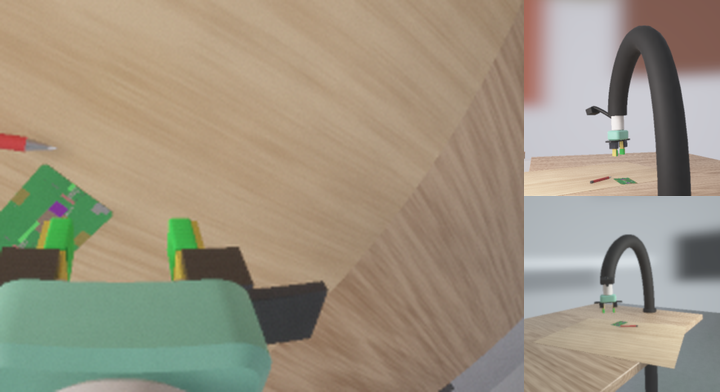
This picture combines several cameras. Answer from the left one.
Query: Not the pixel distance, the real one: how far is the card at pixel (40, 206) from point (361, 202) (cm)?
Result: 21.5
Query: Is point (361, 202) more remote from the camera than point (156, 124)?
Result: Yes
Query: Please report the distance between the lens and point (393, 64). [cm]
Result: 25.5
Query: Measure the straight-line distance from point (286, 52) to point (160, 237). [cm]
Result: 13.7
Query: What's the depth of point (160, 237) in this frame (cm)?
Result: 26.7
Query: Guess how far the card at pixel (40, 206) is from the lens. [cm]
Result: 22.9
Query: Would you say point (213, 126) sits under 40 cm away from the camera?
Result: Yes
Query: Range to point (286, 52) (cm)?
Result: 22.7
